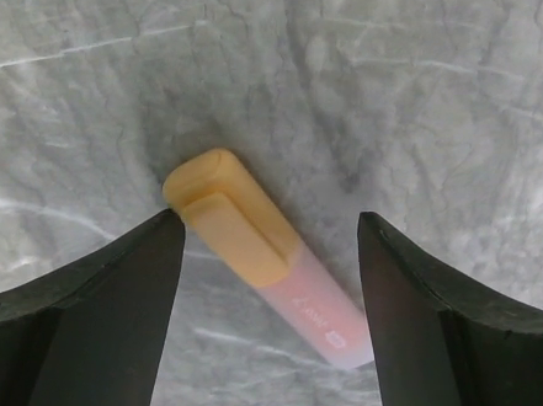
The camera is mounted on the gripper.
What's the straight-line gap from fingertip to the yellow cap at column 211, row 191 in centimeters?
Close to 2.6 cm.
